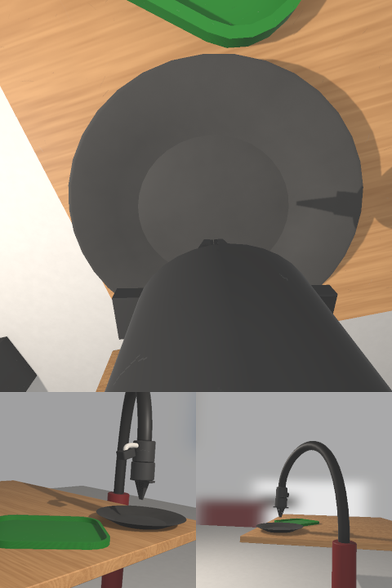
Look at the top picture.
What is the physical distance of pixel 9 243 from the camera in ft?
3.792

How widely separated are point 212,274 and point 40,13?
0.768 feet

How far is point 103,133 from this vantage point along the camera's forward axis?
0.163 metres

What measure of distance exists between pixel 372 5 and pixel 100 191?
0.889ft

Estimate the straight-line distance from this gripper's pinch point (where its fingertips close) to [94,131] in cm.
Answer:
12.9

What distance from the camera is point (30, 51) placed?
6.52 inches

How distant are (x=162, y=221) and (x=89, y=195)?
0.239ft

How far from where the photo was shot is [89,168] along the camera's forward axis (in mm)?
173

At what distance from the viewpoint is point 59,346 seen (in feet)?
4.605

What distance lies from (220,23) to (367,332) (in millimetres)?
1927

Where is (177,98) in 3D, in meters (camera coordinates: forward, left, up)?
(0.158, 0.015, 0.079)

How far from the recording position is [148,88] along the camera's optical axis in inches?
5.96

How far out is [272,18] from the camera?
0.458ft

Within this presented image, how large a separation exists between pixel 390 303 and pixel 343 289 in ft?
0.218

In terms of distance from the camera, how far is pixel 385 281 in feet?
0.734

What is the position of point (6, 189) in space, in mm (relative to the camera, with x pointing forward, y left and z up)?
(1057, 1004, 33)

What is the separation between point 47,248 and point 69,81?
1309 millimetres

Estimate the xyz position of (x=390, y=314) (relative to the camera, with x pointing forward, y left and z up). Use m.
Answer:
(1.238, -1.267, -0.772)

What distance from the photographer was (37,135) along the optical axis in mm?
186
